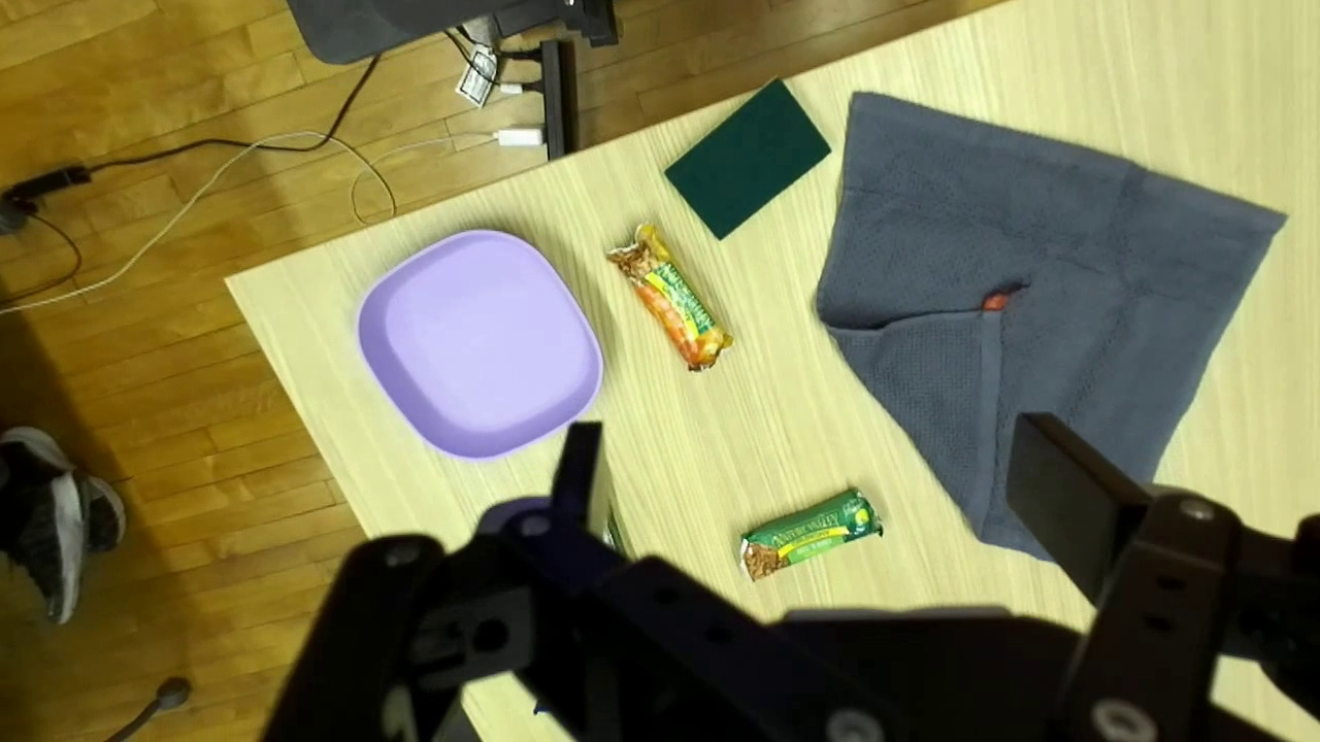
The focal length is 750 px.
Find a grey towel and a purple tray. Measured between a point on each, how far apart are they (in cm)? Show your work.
Grey towel: at (1124, 268), depth: about 60.3 cm
Purple tray: at (481, 334), depth: about 64.2 cm
Offset in the image plane: about 52.8 cm
Depth offset = 64.2 - 60.3 = 3.9 cm
Total distance = sqrt(offset in the image plane^2 + depth offset^2) = sqrt(52.8^2 + 3.9^2) = 52.9 cm
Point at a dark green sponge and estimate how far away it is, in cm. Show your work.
Pixel: (750, 158)
Edge pixels: (690, 207), (806, 113)
Size in the image = sqrt((806 - 690)^2 + (207 - 113)^2) = 149 px
True size: about 11.0 cm
Distance = focal length * true size / size in the image = 750 * 11.0 / 149 = 55.4 cm
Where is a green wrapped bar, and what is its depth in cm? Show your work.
Pixel: (812, 533)
Edge pixels: (739, 557), (874, 508)
Size in the image = sqrt((874 - 739)^2 + (557 - 508)^2) = 144 px
True size: about 12.9 cm
Distance = focal length * true size / size in the image = 750 * 12.9 / 144 = 67.2 cm
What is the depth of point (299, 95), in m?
1.266
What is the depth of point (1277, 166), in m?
0.572
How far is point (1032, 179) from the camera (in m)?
0.578
